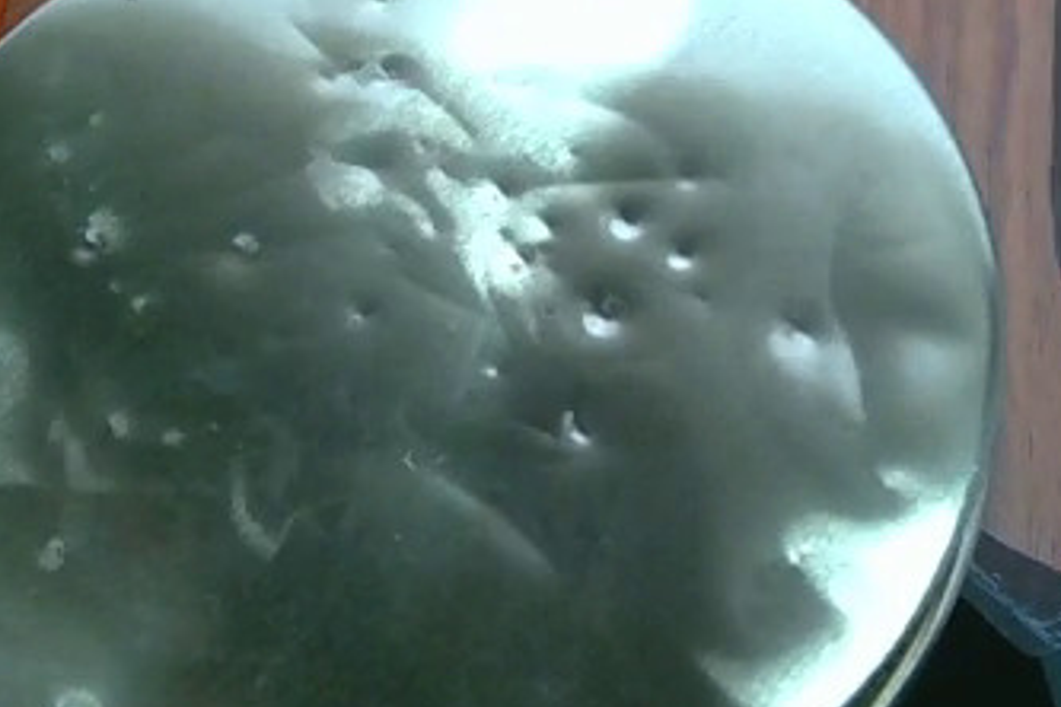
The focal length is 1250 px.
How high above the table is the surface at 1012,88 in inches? Its height is 0.0 inches.
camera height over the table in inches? The camera is at 5.7 inches.
